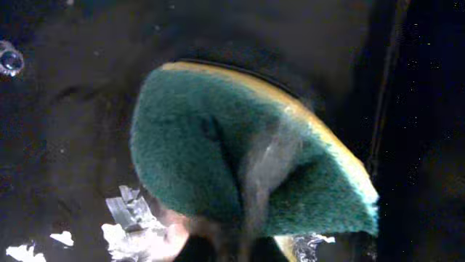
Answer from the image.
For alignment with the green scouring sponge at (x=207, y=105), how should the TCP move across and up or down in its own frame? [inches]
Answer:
In the tool frame, pointing the fingers straight at the green scouring sponge at (x=207, y=105) calls for a shift of 0.3 inches to the left and 1.6 inches up.
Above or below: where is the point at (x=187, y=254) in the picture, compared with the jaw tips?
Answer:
The point at (x=187, y=254) appears below the jaw tips in the picture.
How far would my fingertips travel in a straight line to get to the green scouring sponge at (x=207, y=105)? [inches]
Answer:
The separation between the fingertips and the green scouring sponge at (x=207, y=105) measures 1.8 inches.
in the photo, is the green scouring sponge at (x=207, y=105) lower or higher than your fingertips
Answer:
In the photo, the green scouring sponge at (x=207, y=105) appears higher than the fingertips.
